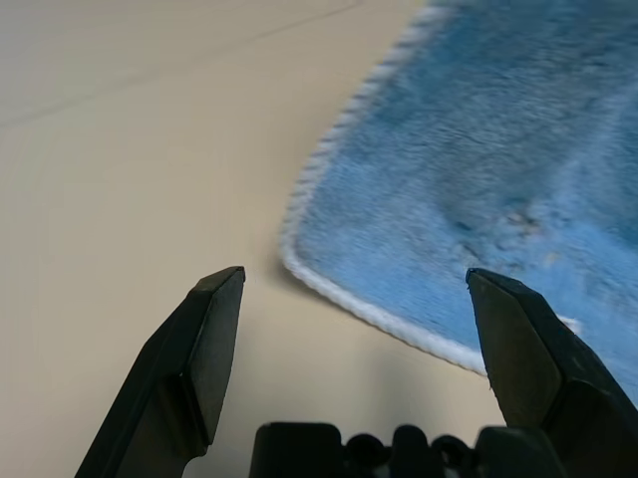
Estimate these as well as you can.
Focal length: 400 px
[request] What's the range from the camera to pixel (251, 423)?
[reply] 18 centimetres
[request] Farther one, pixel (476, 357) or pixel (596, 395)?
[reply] pixel (476, 357)
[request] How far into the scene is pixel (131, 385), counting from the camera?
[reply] 7 centimetres
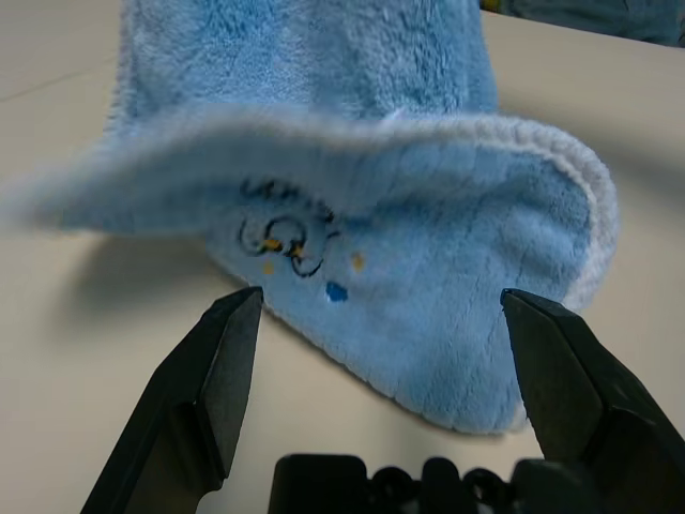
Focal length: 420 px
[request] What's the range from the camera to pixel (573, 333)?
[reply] 9 centimetres
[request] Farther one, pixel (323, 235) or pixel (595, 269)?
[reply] pixel (323, 235)
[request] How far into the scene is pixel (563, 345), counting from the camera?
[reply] 9 centimetres
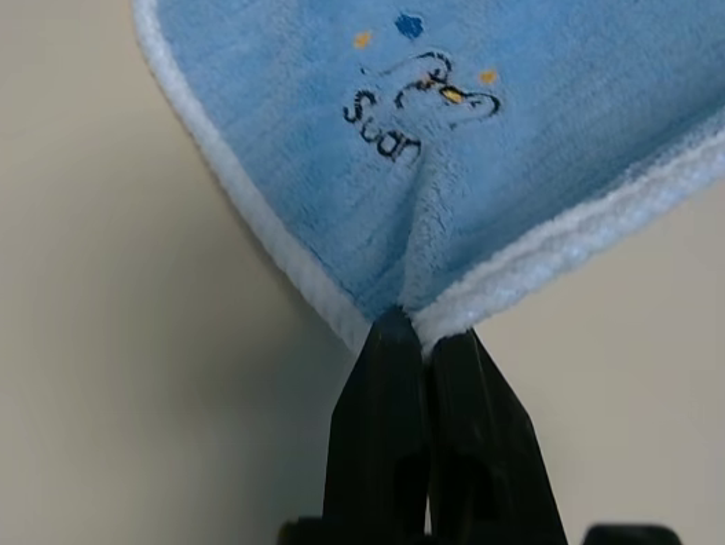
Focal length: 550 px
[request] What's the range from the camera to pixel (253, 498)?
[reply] 17 centimetres
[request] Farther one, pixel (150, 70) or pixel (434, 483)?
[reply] pixel (150, 70)
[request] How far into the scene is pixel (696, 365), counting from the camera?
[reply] 19 centimetres
